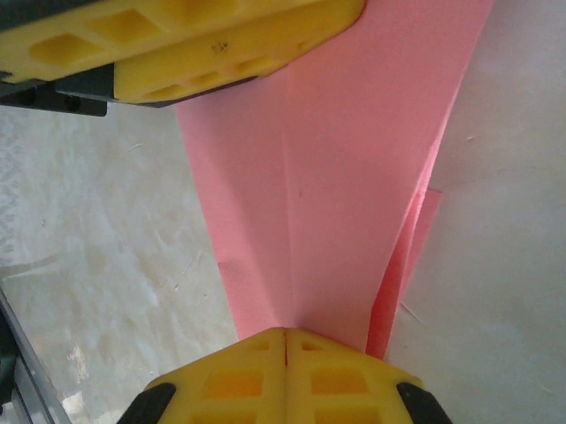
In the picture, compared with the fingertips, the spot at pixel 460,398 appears lower.
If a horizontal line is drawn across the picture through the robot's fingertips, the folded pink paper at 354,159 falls above it.
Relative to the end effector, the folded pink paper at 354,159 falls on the right.
